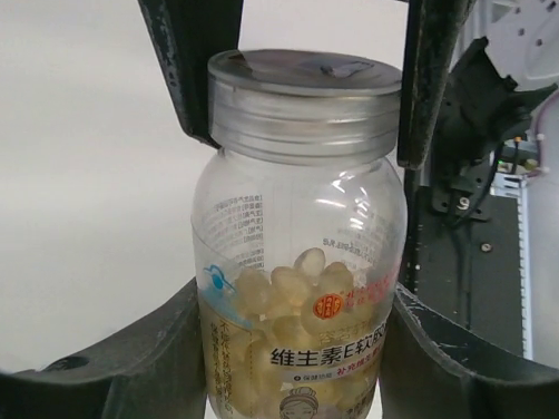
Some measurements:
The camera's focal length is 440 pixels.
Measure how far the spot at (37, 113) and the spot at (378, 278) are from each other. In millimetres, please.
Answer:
approx. 521 millimetres
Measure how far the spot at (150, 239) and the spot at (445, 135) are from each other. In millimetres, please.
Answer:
approx. 341 millimetres
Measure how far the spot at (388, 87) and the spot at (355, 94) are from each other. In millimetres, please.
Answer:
approx. 8 millimetres
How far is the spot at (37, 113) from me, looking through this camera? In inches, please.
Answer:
approx. 20.0 inches
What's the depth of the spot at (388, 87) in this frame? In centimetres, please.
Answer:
approx. 8.2 centimetres
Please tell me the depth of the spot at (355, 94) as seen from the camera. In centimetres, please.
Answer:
approx. 7.9 centimetres
